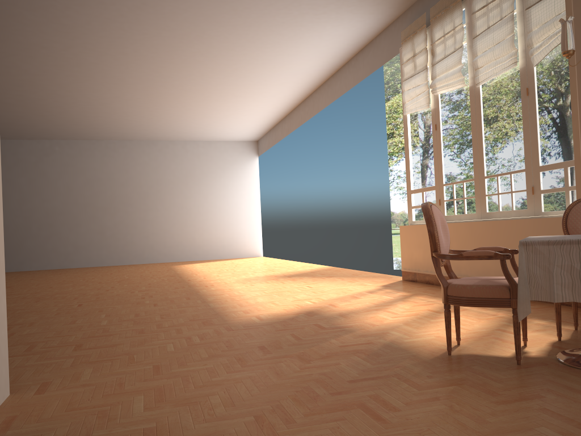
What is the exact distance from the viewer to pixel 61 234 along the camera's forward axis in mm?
15585

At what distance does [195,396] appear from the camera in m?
2.45

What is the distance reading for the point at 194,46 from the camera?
851cm

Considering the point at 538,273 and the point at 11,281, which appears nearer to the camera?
the point at 538,273

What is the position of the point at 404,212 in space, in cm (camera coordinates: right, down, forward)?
(306, -32, 1345)

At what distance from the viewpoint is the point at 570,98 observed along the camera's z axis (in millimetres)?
4589

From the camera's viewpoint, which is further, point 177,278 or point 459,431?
point 177,278

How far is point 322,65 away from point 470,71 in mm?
4317

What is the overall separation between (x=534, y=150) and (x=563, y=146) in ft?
1.15

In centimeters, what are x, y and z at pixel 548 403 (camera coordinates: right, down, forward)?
(109, 76, 213)

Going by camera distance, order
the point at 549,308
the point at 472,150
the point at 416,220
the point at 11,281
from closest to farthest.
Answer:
the point at 549,308
the point at 472,150
the point at 416,220
the point at 11,281

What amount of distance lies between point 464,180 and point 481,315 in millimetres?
2343

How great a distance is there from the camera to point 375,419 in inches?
80.6

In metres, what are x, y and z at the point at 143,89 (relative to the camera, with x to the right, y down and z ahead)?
(-3.15, -2.89, 10.80)

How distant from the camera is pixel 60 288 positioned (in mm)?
8812

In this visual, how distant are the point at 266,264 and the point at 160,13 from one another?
22.7 feet

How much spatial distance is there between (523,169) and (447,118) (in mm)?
1536

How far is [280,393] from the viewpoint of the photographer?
2.43 metres

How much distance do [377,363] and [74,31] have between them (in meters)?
7.16

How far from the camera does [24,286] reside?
9.43 m

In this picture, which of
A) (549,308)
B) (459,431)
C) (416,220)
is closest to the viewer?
(459,431)

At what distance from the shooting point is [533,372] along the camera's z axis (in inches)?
101

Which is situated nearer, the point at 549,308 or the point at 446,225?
the point at 446,225
